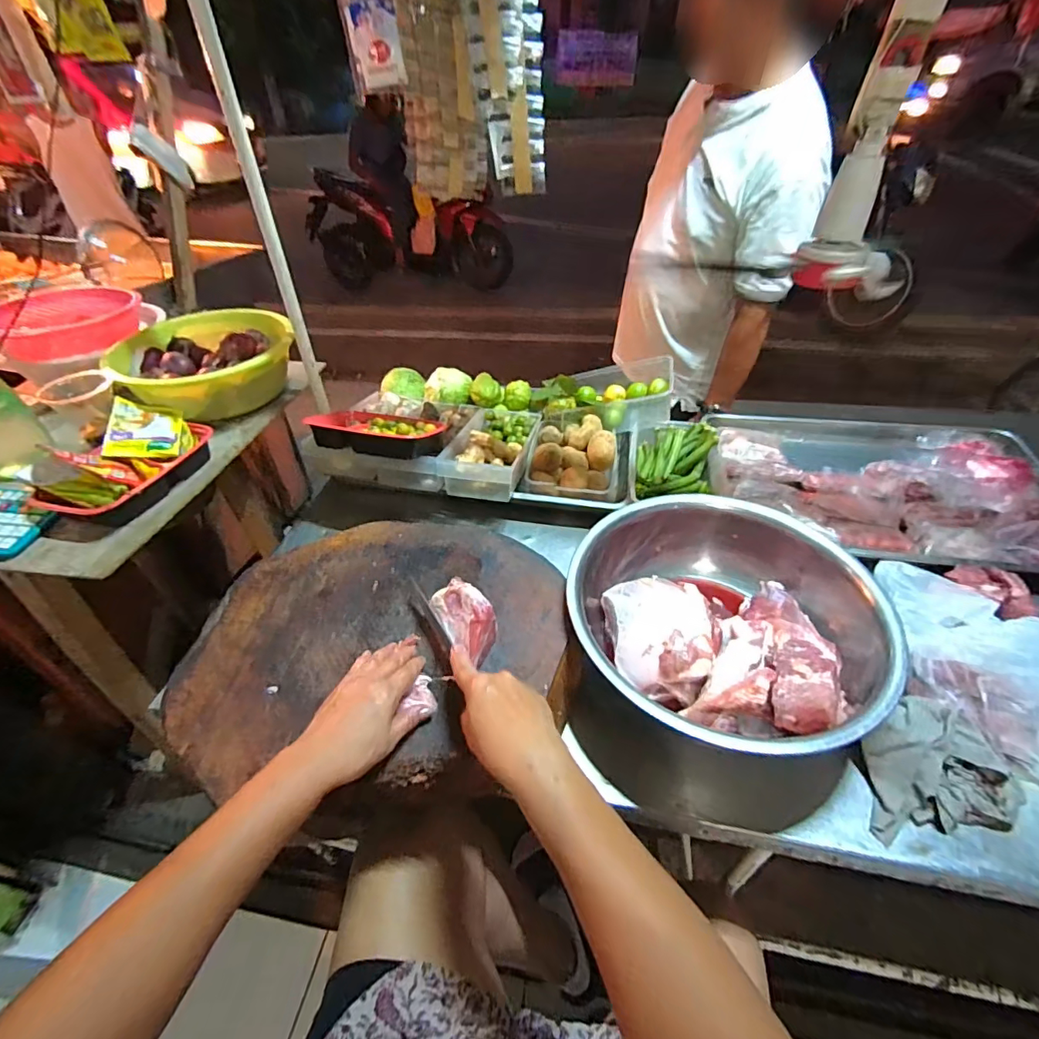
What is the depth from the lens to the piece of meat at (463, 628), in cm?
57.6
